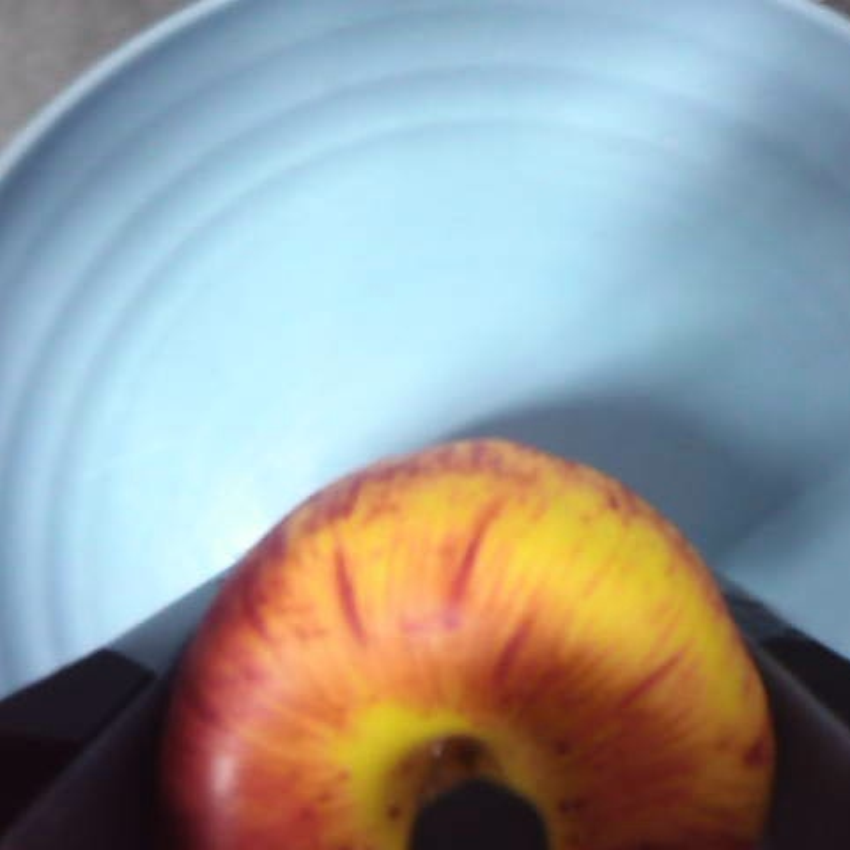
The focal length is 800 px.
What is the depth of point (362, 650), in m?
0.075
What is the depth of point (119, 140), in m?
0.122
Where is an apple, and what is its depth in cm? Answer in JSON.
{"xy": [477, 611], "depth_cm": 7.5}
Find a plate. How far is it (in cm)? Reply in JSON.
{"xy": [682, 247], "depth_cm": 12.8}
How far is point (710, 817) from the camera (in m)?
0.077
